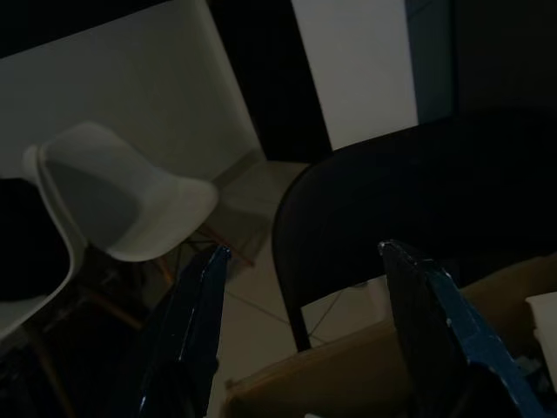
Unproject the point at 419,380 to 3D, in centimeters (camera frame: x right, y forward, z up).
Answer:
(3.2, 8.2, -4.0)

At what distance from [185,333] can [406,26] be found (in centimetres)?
43.6

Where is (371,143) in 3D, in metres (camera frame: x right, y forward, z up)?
(0.117, 0.462, 0.085)

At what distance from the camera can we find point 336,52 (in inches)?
18.54

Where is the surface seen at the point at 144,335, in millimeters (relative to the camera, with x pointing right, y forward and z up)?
(-28, 72, -26)

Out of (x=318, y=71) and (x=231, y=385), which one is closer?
(x=231, y=385)

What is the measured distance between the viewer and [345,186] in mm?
461

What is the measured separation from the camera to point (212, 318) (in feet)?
0.286

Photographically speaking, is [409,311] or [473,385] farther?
[409,311]

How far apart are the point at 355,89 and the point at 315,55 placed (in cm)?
7.4

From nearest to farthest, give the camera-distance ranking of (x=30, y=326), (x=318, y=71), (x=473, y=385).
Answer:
(x=473, y=385) → (x=318, y=71) → (x=30, y=326)

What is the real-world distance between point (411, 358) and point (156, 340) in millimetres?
61

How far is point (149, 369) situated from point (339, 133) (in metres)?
0.522

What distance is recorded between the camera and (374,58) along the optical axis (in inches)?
17.49

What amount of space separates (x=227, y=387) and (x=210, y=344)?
36.4 centimetres

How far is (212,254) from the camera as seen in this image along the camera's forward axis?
0.309 ft

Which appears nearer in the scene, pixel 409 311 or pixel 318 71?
pixel 409 311

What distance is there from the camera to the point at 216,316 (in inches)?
3.55

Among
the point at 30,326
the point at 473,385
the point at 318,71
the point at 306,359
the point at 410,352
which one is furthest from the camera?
the point at 30,326

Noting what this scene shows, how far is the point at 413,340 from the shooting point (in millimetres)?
86

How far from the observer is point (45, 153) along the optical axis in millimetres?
1100

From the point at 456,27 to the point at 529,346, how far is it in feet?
1.382

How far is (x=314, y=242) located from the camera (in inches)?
18.37
